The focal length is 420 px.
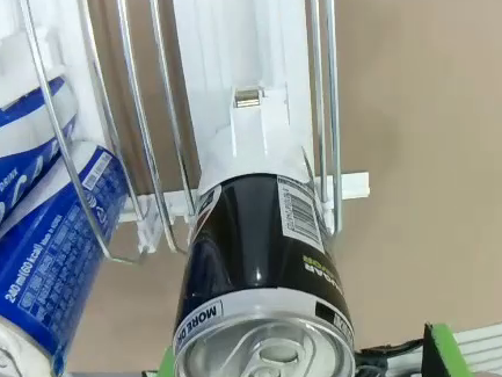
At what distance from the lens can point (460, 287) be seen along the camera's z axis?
0.292m

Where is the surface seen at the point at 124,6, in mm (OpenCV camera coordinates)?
(-67, -95, 200)

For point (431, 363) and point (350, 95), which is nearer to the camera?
point (431, 363)

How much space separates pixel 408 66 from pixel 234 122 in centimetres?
10.5

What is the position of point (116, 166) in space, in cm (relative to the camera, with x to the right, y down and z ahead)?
(-7.5, -1.3, 22.5)

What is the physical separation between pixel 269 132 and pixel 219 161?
0.088ft

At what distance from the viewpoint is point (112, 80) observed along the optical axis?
0.719 feet

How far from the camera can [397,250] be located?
0.274m

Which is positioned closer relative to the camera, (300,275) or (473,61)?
(300,275)

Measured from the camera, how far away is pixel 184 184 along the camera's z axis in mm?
244

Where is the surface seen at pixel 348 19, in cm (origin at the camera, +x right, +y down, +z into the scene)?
(4.9, -9.0, 20.4)

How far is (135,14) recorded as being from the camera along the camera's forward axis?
7.97 inches

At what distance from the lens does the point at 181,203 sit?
9.95 inches

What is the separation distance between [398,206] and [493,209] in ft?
0.240

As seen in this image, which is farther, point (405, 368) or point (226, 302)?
point (405, 368)

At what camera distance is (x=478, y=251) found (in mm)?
275

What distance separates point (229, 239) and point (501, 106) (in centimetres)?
19.6

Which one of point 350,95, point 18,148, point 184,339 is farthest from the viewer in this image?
point 350,95

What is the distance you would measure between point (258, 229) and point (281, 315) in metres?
0.035

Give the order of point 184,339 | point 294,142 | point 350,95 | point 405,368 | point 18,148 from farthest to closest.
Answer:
point 405,368, point 350,95, point 294,142, point 18,148, point 184,339

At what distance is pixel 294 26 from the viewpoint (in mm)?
201

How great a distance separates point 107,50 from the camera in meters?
0.211

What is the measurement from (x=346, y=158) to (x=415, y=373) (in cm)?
44.8
